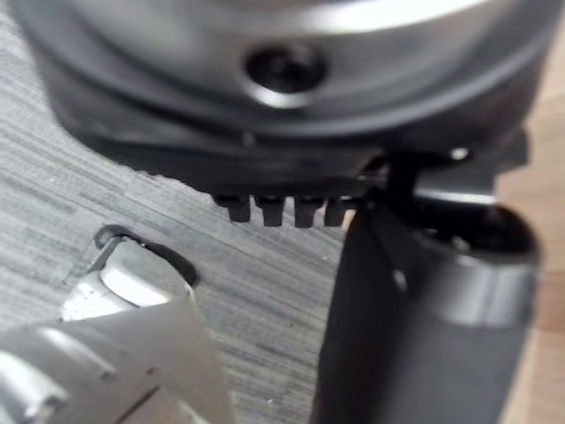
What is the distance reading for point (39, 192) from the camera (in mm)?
462

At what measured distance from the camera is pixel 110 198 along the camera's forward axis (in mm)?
499

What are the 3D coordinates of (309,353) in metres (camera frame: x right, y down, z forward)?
(0.036, 0.289, 0.612)

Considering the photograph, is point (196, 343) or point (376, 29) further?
point (196, 343)

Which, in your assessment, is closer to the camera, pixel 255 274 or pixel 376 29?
pixel 376 29

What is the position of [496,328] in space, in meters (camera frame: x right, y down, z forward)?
(0.033, 0.016, 0.043)

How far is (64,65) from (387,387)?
75 mm

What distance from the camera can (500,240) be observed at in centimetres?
5.0

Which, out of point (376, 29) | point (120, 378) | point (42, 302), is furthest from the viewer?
point (42, 302)

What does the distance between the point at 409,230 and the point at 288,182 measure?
1.27 inches

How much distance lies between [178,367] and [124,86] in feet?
0.434

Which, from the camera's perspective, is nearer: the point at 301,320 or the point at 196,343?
the point at 196,343

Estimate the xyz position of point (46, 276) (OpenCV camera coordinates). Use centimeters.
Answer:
(-43.2, 8.2, 45.7)

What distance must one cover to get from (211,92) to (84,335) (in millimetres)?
154

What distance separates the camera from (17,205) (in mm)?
449

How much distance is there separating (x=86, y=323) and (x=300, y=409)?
61.4 cm

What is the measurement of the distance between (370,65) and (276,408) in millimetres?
682

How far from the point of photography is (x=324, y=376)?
72 mm

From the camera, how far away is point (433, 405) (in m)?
0.047

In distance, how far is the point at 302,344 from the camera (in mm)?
607

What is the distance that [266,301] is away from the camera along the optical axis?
0.586 meters

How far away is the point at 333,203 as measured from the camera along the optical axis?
11.2 cm

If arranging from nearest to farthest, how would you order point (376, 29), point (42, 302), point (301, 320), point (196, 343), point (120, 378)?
point (376, 29), point (120, 378), point (196, 343), point (42, 302), point (301, 320)
